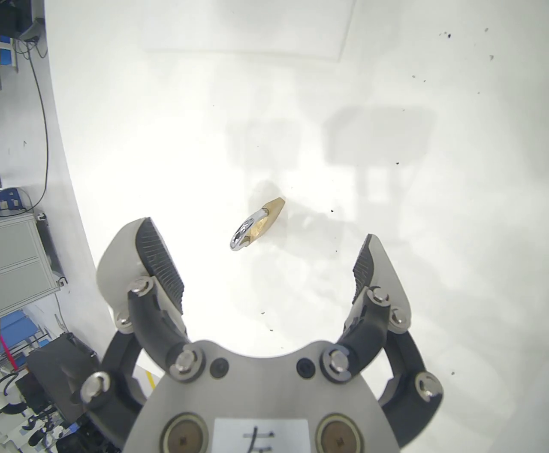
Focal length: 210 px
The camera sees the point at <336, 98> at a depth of 6.0in.
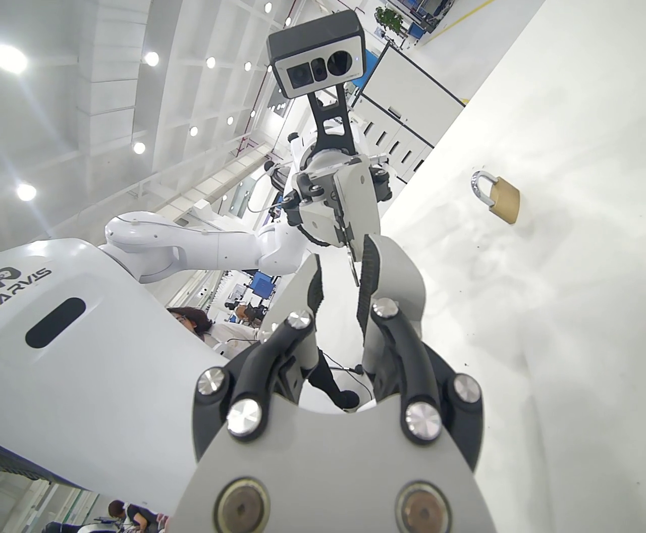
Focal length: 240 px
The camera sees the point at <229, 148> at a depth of 239.5in.
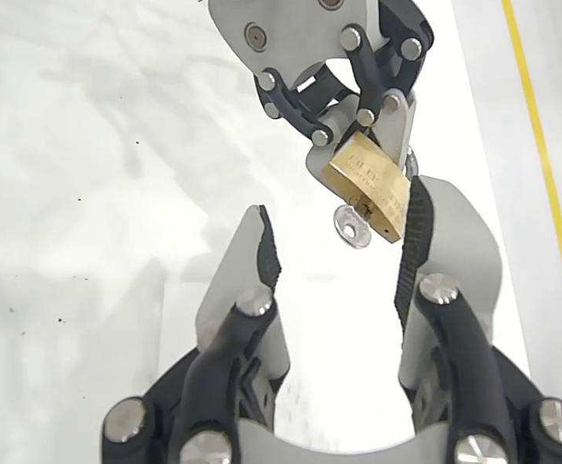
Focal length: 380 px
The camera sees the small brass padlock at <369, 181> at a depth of 6.1in.
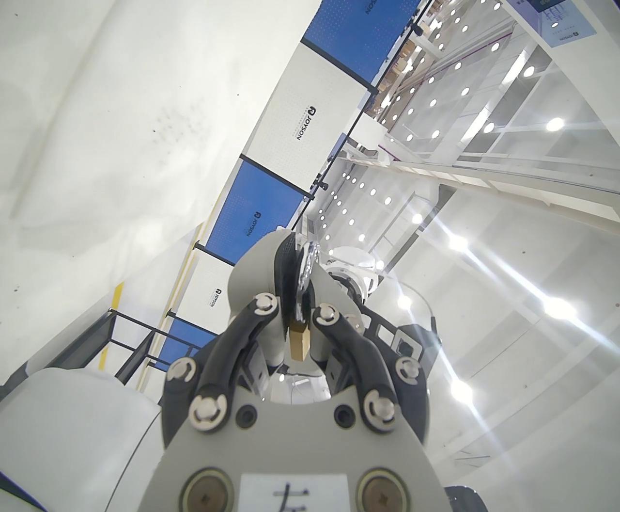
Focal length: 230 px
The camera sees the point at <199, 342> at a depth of 195.0in.
